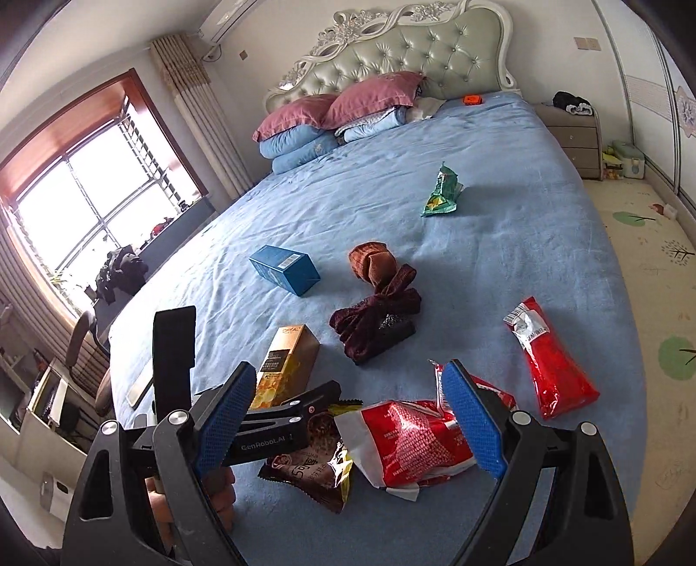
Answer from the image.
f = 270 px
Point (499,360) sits 18.7 cm from the camera.
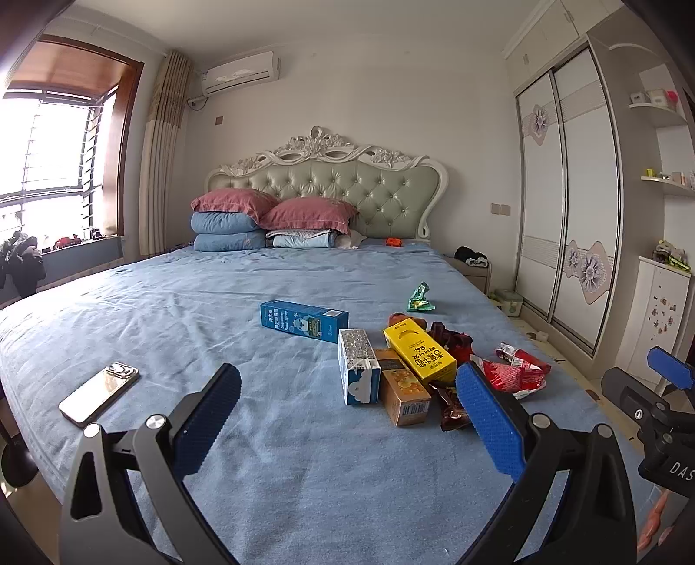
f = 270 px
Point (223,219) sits 169.0 cm from the camera.
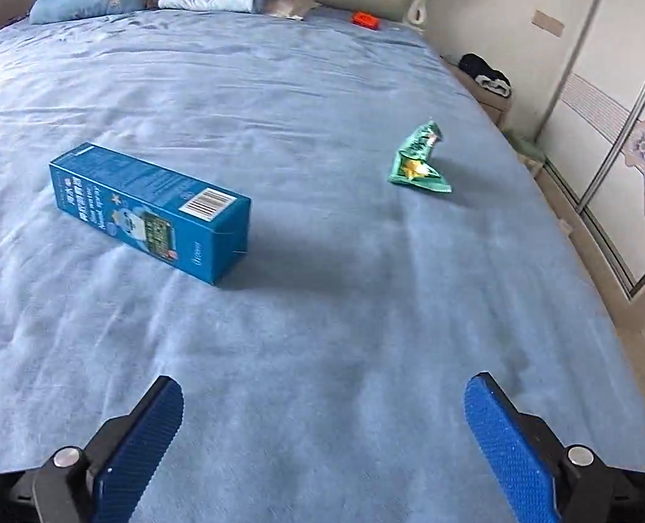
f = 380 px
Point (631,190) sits 116.5 cm from the camera.
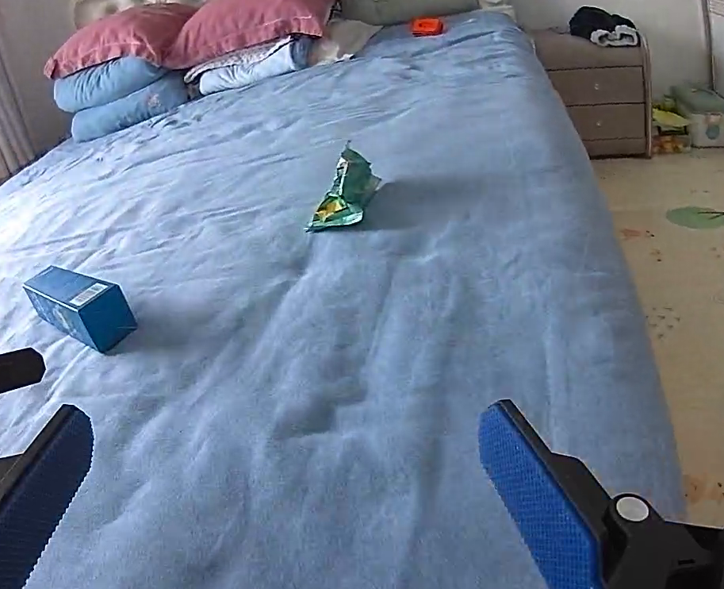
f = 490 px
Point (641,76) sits 134.1 cm from the camera.
